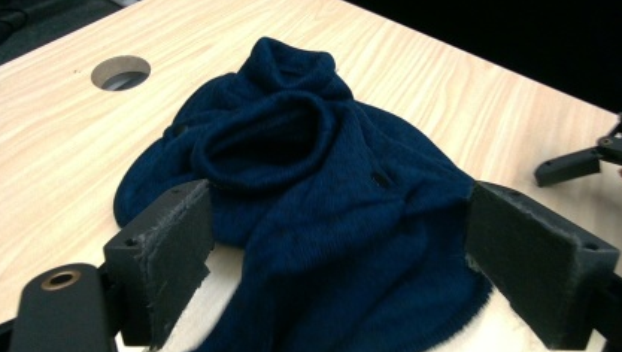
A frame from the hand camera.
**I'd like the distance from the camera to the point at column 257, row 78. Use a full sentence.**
The camera is separated from the point at column 257, row 78 by 226 millimeters.

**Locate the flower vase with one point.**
No flower vase in view, so I can't say.

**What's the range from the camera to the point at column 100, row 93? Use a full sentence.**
The depth at the point at column 100, row 93 is 272 millimeters.

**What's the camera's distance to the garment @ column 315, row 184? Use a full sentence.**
From the viewpoint of this photo, the garment @ column 315, row 184 is 165 millimeters away.

